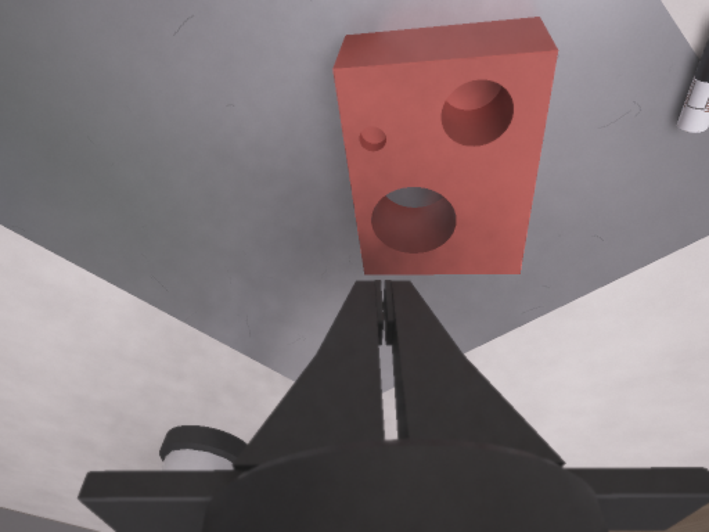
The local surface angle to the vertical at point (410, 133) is 90°.
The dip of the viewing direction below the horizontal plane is 45°.
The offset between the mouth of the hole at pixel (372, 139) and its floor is 0.6cm.
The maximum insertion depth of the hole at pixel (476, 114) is 3.0cm.
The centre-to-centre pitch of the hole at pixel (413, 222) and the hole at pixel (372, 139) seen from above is 4.2cm.
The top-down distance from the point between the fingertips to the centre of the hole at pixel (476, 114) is 4.3cm.
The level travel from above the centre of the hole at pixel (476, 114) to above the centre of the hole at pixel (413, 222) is 5.3cm.
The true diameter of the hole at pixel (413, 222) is 3.6cm.
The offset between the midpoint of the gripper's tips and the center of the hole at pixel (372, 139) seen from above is 2.3cm.
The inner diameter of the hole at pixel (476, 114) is 2.5cm.
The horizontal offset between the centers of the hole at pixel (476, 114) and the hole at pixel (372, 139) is 3.8cm.
